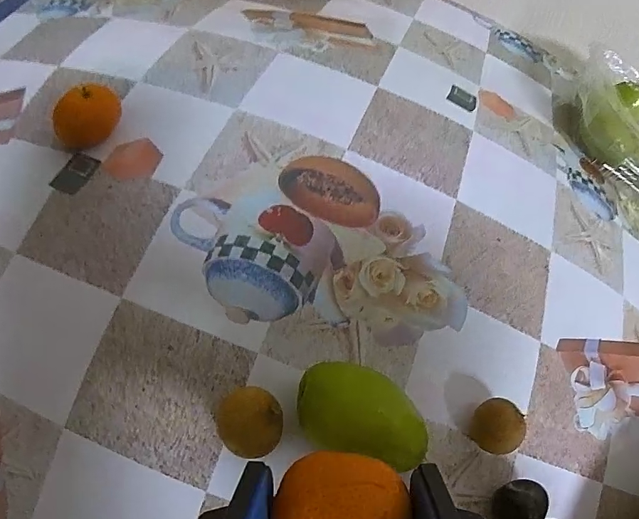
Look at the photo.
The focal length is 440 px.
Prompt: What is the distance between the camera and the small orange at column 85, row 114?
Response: About 19 centimeters.

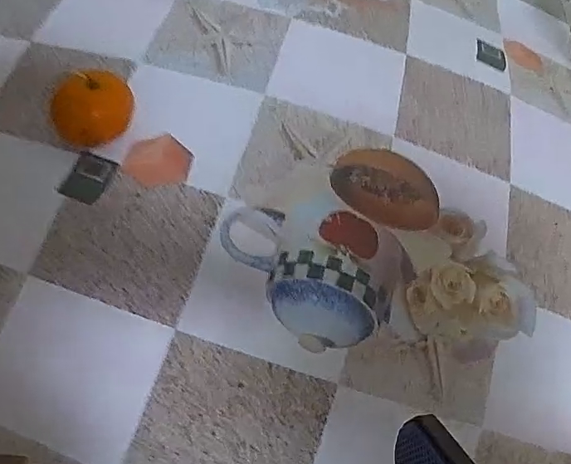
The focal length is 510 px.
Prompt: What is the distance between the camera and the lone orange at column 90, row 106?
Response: About 20 centimeters.

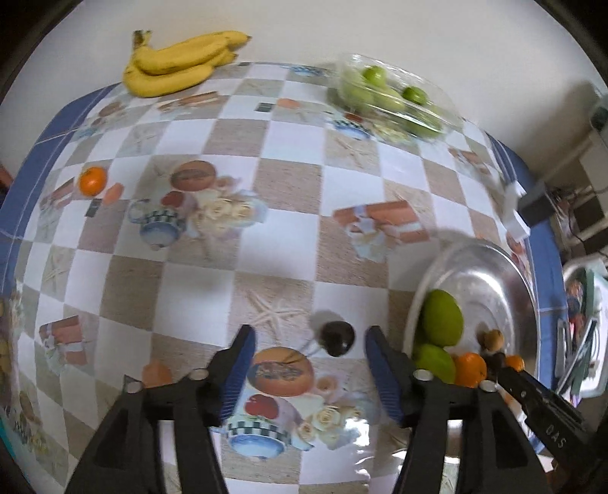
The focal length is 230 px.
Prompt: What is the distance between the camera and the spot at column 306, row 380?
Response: About 17 centimeters.

